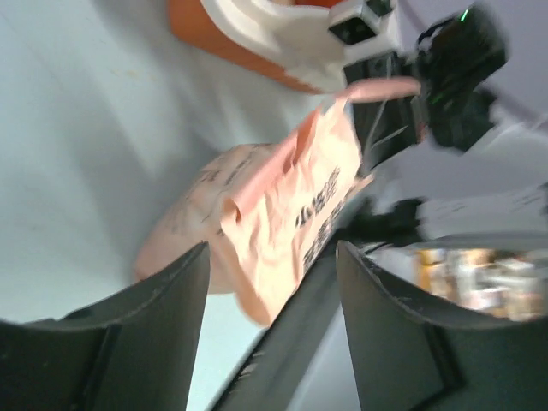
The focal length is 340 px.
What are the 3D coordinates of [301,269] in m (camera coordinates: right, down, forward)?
(0.017, 0.043, 0.235)

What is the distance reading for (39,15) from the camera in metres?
0.284

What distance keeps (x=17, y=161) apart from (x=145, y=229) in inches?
4.89

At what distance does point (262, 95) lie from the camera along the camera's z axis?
52.1cm

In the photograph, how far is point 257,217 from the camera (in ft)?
0.632

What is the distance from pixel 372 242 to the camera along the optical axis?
27.23 inches

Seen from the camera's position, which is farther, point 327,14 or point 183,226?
point 327,14

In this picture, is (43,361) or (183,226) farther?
(183,226)

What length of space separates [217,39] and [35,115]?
20.2 cm

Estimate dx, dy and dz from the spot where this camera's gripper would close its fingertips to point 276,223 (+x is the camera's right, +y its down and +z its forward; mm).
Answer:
(2, -8, 57)

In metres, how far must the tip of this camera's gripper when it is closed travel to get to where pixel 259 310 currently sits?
0.074

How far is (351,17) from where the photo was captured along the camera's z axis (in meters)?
0.323

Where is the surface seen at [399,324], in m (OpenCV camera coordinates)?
(0.029, 0.027, 0.078)

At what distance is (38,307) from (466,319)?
0.309 meters

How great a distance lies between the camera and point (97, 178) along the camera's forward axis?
0.312 meters

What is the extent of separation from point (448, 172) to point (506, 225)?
38.1 centimetres

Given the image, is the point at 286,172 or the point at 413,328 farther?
the point at 286,172

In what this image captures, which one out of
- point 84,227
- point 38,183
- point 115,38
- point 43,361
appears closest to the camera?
point 43,361

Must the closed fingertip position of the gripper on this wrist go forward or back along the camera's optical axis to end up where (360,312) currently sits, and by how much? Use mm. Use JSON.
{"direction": "back", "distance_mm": 37}

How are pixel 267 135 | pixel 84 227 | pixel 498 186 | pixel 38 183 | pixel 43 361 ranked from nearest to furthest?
pixel 43 361, pixel 38 183, pixel 84 227, pixel 267 135, pixel 498 186

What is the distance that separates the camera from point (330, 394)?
0.611 meters

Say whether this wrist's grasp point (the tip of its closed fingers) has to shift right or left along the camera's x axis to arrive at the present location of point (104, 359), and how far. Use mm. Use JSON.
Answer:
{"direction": "left", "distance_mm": 29}

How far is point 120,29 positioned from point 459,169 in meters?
0.822

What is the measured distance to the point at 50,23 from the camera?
0.290 metres

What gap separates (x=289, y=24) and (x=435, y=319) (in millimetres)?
350

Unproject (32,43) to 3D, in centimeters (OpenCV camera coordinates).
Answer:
(-20.5, -13.8, 27.8)

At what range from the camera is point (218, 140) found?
1.442 ft
